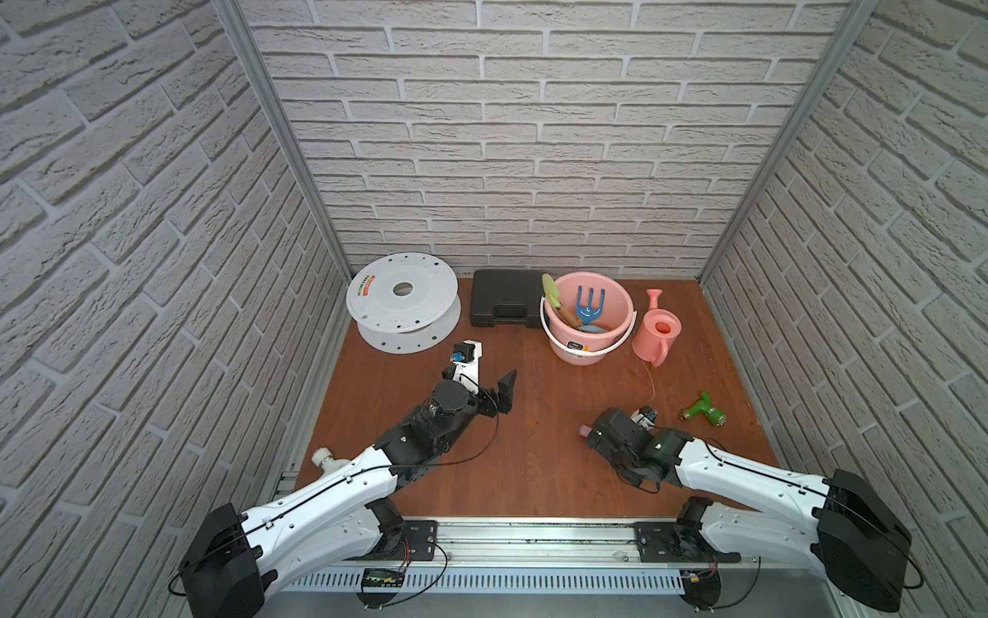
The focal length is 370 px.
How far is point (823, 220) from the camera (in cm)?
79.5
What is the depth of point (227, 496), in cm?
74.2
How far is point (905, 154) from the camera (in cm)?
62.7
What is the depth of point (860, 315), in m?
0.708
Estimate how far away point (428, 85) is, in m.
0.819
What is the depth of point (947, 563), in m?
0.573
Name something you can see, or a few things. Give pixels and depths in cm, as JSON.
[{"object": "blue rake yellow handle", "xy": [589, 313], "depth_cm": 100.6}, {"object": "pink plastic bucket", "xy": [595, 312], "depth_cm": 101.0}, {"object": "pink watering can", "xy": [657, 329], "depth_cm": 95.1}, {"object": "green trowel wooden handle", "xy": [549, 287], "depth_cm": 94.7}, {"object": "black plastic tool case", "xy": [497, 299], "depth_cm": 107.6}, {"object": "white cable spool", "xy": [410, 302], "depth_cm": 103.1}]
